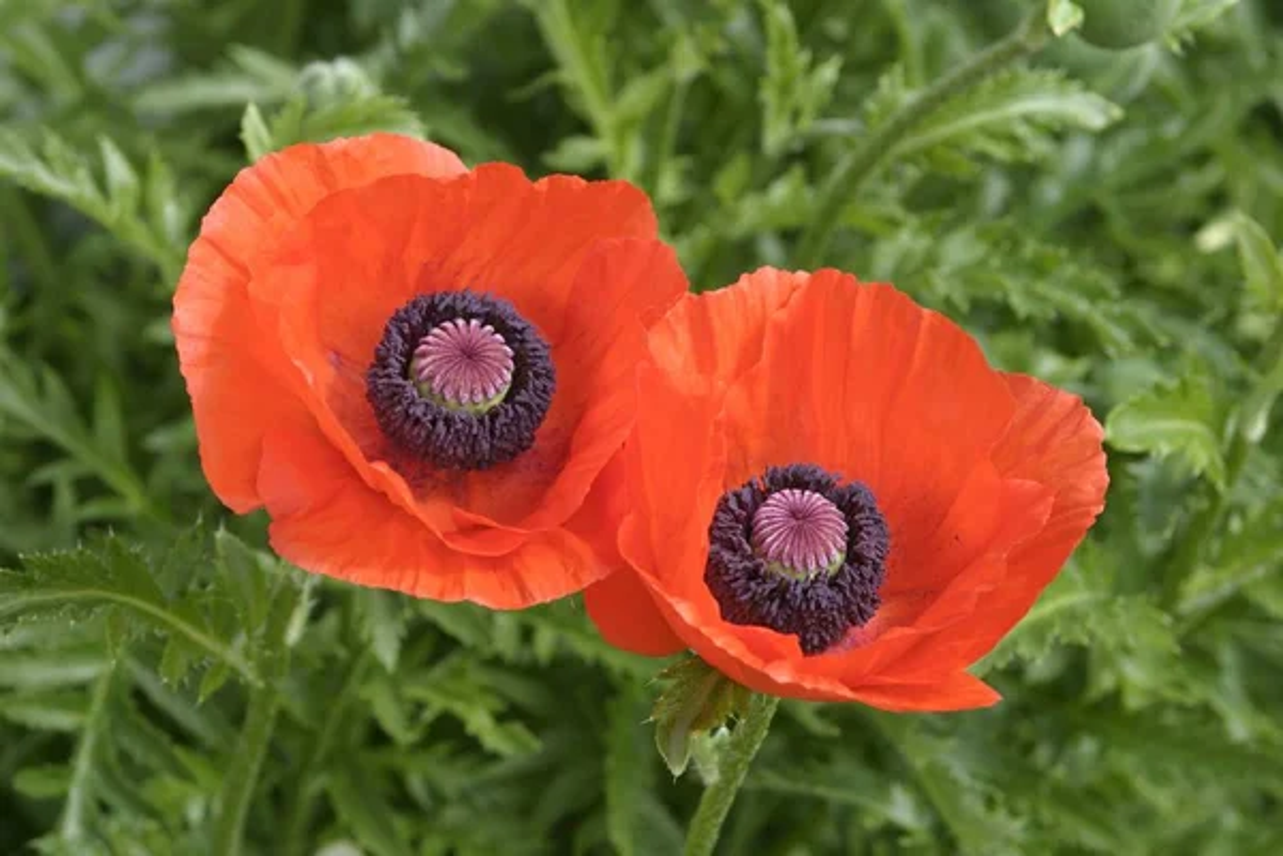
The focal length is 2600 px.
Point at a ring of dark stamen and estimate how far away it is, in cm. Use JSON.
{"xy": [787, 593], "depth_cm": 58.0}
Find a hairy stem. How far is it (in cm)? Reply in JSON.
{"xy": [907, 123], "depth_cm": 75.4}
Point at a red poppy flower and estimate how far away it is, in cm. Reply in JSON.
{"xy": [839, 493], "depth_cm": 59.3}
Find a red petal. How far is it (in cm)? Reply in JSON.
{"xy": [225, 311], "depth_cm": 57.3}
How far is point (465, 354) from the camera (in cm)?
59.2
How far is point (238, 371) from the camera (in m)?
0.573
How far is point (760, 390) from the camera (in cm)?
58.5
